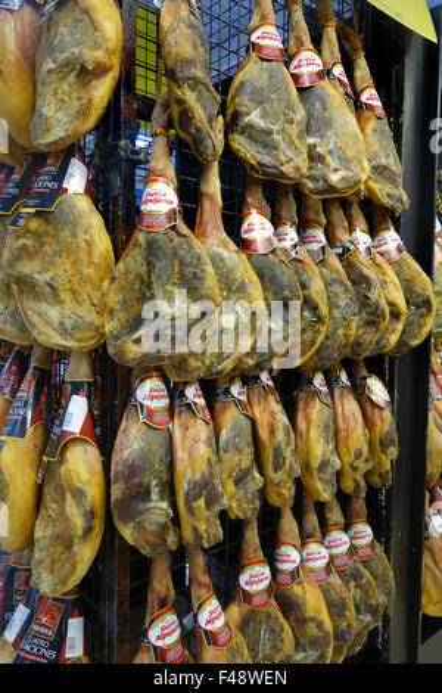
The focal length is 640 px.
### Tell me which of the spot at pixel <145, 241> and the spot at pixel <369, 304> is more distant from the lens.
the spot at pixel <369, 304>

### Checking: how far is the plastic label tag located at <212, 622> from the hanging cured ham located at <158, 274>?
1.01 m

### Where along the depth axis is the plastic label tag located at <212, 622>, counting from the camera?
1.84 m

### distance from camera to the hanging cured ham located at <158, 274>?
1.69 m

### How far back from the lens is the spot at pixel <167, 530>?
1.72 m

### How far from the camera would you say the spot at pixel <199, 279> is?
1.70 m

